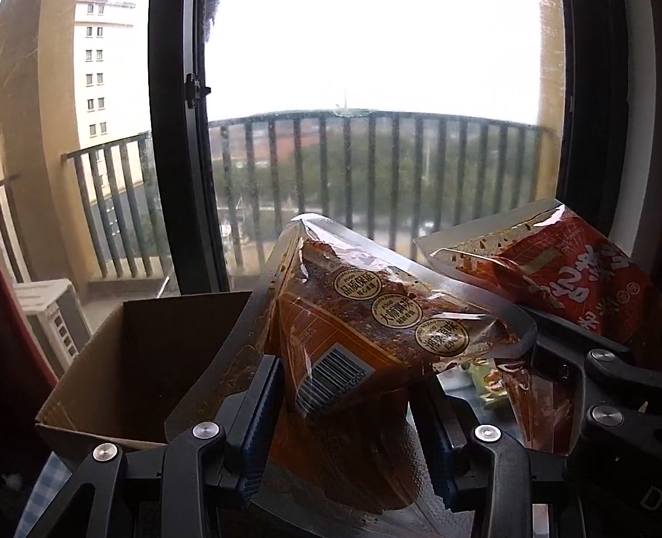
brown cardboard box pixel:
x=138, y=380
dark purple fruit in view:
0
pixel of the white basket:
not found
